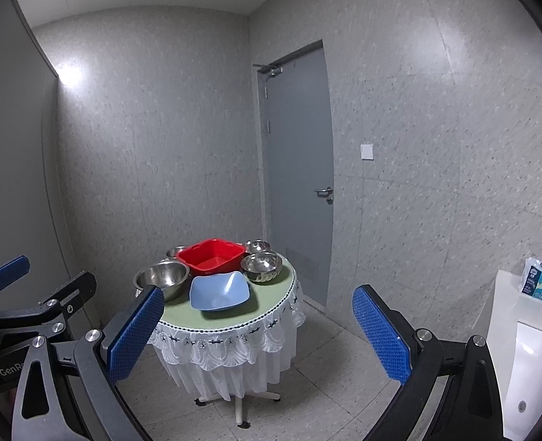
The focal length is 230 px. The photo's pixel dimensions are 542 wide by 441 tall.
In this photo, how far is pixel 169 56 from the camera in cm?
144.3

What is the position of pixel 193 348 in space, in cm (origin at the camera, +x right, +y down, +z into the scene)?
(-21.6, 36.6, 55.6)

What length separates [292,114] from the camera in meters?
1.76

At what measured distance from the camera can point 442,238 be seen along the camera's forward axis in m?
0.95

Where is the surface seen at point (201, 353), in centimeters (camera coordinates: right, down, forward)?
(-19.5, 38.5, 55.7)

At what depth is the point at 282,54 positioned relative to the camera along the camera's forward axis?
5.041ft

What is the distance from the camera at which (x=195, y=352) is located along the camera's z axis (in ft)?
1.83

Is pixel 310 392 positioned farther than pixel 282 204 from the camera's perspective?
No

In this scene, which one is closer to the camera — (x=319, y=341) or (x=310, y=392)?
(x=310, y=392)

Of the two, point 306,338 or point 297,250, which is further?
point 297,250

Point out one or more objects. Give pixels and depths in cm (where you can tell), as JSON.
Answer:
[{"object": "blue bowl", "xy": [219, 292], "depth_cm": 70.8}, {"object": "white sink counter", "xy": [531, 351]}, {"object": "tissue pack", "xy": [537, 284]}]

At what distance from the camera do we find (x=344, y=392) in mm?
1077

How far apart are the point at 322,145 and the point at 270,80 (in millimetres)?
881

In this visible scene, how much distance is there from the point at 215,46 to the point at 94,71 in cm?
111.7

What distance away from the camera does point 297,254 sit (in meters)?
2.15

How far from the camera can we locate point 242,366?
2.032 ft

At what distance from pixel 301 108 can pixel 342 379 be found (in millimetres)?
1993

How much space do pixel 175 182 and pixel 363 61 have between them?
167.9 cm
